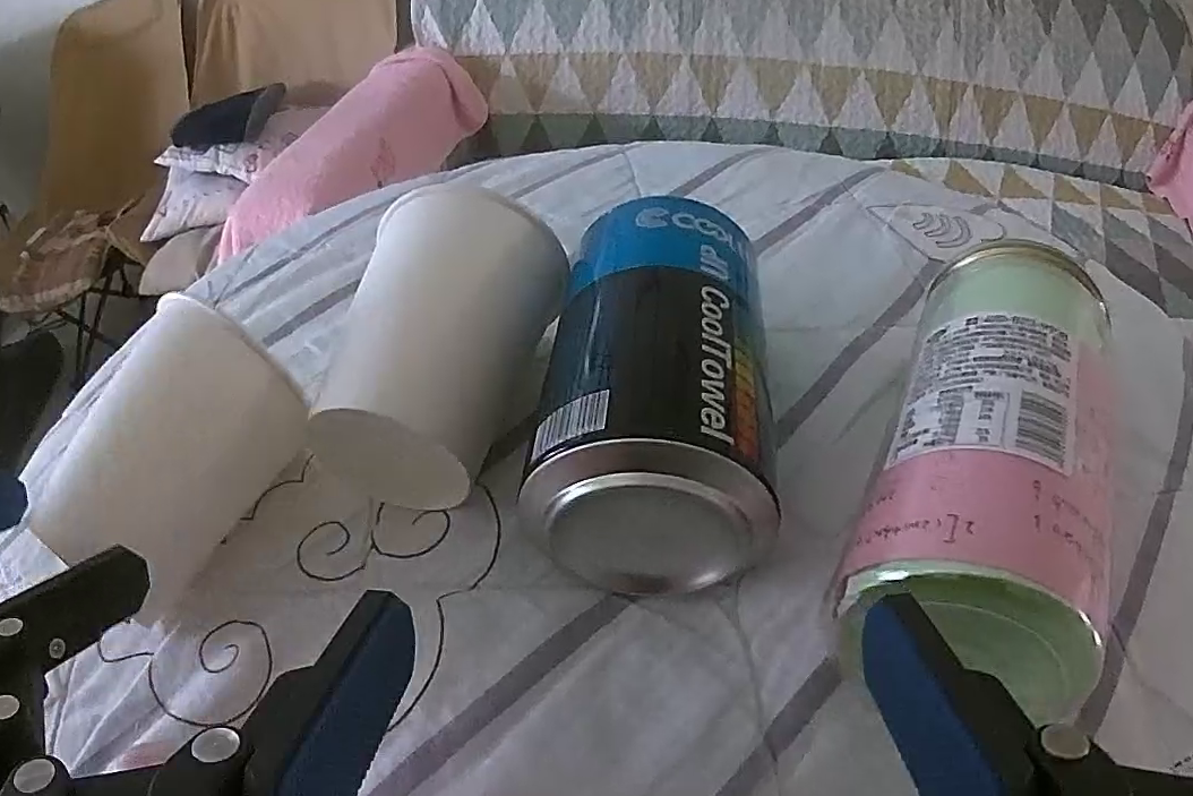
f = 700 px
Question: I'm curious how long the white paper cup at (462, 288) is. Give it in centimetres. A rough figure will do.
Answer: 10

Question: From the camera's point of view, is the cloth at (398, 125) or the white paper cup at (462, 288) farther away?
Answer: cloth

